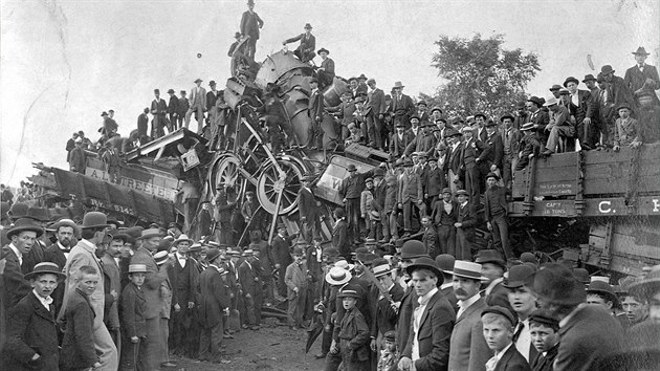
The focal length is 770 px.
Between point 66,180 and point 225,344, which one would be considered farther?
point 66,180

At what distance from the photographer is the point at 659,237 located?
1048cm

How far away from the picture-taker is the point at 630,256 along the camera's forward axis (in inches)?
440

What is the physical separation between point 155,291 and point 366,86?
1051cm

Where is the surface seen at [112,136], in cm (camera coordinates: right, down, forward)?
(-730, -164, 2600)

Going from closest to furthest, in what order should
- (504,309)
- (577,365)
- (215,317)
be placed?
(577,365) < (504,309) < (215,317)

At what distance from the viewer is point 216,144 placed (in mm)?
22734

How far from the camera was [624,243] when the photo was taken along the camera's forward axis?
11.3 metres

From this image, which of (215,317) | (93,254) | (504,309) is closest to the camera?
(504,309)

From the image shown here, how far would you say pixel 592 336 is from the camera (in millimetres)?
4156

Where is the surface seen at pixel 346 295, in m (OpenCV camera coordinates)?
(0.20, 1.35, 9.57)

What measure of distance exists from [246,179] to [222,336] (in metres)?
7.99

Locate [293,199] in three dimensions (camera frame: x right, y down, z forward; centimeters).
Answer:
(-95, 37, 2036)

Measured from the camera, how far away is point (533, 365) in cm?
485

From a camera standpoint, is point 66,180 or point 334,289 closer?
point 334,289

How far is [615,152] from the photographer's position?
11.0 meters

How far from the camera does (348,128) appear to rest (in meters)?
18.8

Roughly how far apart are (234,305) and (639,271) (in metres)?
8.15

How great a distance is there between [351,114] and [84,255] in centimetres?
1112

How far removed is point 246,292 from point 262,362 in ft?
10.3

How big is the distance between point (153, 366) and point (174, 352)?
2.58m

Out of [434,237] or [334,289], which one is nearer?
[334,289]

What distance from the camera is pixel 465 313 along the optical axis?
601 centimetres
